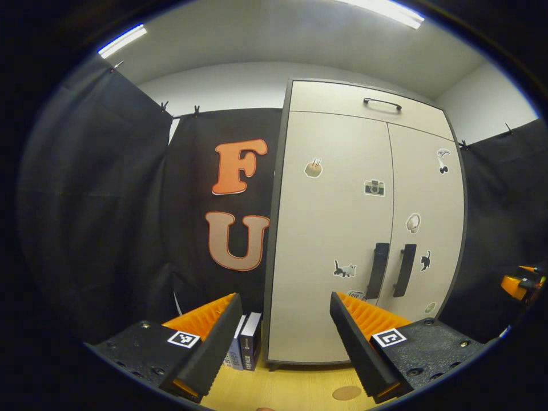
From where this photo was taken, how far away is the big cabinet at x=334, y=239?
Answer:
34.1 centimeters.
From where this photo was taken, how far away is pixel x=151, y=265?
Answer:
68.4 centimeters.
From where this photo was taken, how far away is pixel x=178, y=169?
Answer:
87.6 centimeters.
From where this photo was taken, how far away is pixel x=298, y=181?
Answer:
37.0 centimeters.
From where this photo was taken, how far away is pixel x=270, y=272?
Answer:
36.1 centimeters.
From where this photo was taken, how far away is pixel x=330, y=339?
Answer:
31.2 centimeters.
